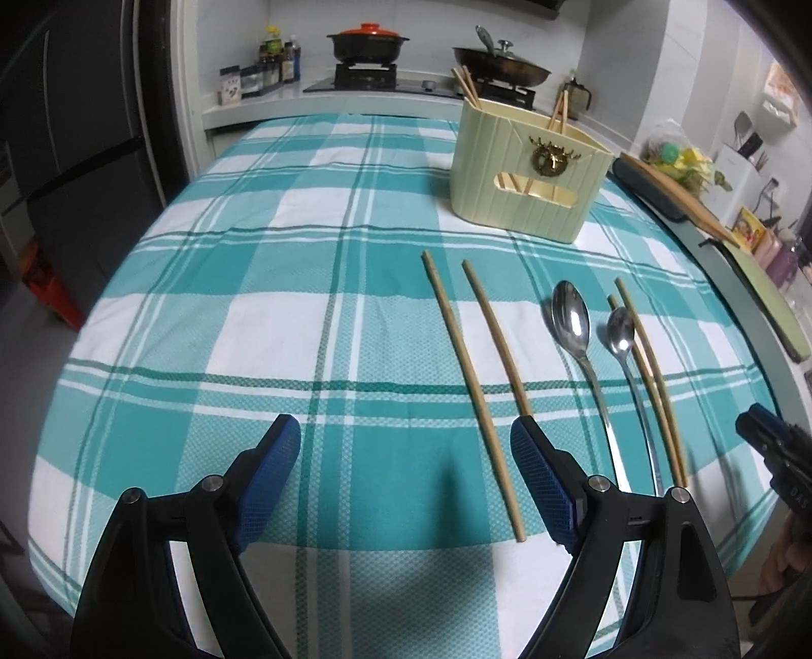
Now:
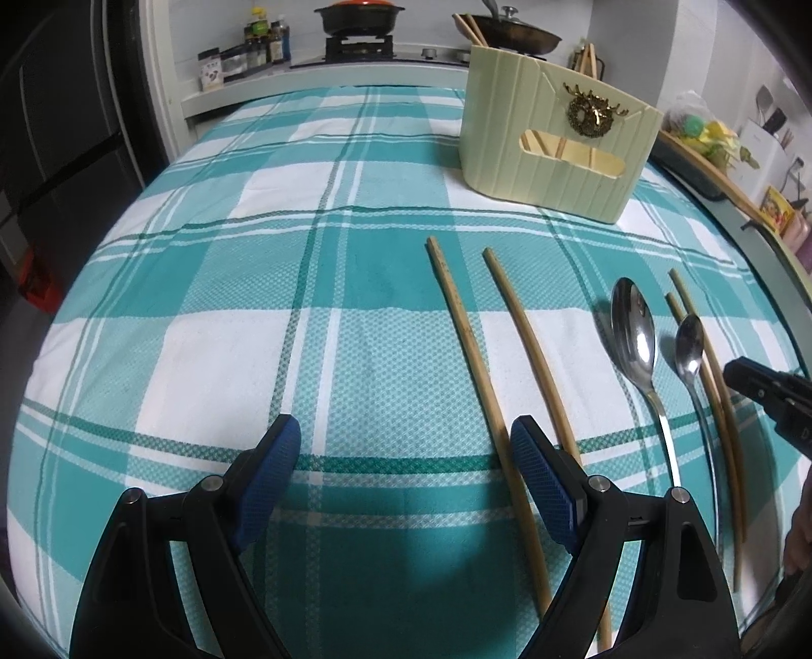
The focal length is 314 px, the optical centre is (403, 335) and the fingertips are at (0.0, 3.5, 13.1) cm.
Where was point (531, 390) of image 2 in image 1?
[491, 349]
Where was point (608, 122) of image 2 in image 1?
[563, 165]
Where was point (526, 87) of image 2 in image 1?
[500, 141]
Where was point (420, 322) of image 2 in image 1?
[417, 305]
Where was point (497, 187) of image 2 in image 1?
[476, 215]
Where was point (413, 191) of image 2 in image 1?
[412, 216]
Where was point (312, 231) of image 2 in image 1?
[339, 242]
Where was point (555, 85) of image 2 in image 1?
[522, 139]
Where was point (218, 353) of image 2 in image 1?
[276, 320]
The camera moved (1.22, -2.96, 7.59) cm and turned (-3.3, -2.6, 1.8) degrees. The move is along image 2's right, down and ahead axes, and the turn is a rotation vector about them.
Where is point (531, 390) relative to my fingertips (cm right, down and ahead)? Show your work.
Match in image 1: (491, 349)
Lens distortion: small
With the camera's turn undone = (491, 349) rotated by (3.3, 2.6, -1.8) degrees = (507, 328)
Disparity in y = 328 − 390 = -62 px
Pixels from centre = 328 − 335 = -7 px
Depth = (focal length × move down − pixels from centre × move ahead) / disparity = (314 × (-2.96) − (-7) × 7.59) / (-62) = (-929.44 − (-53.13)) / (-62) = -876.31 / (-62) = 14.1 cm
Right of the camera ≈ 6.2 cm
Down from the camera ≈ 2.6 cm
From the fingertips = (right, down, depth) − fingertips = (6.2, 2.6, 14.1) − (0.0, 3.5, 13.1) = (6.2, -0.9, 1.0) cm
Between the fingers? no
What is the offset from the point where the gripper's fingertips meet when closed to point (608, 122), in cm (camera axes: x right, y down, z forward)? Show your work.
Match in image 1: (563, 165)
Lens distortion: too large to triangulate
Estimated depth ≈ 15.4 cm
Right of the camera ≈ 15.2 cm
Down from the camera ≈ -15.8 cm
From the fingertips = (right, down, depth) − fingertips = (15.2, -15.8, 15.4) − (0.0, 3.5, 13.1) = (15.2, -19.3, 2.3) cm
Between the fingers? no
